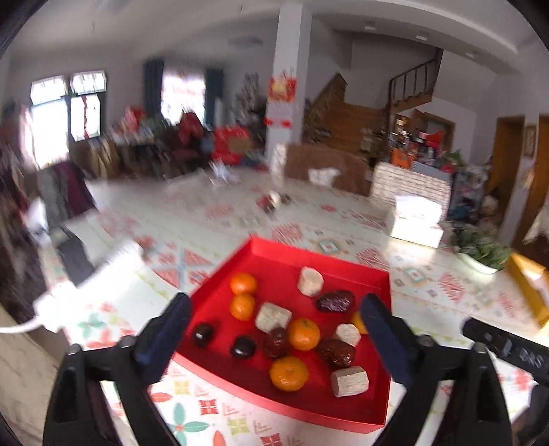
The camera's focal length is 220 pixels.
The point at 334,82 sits 3.85 meters from the camera.
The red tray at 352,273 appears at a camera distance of 0.32 meters.
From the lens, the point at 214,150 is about 2.86 meters away.
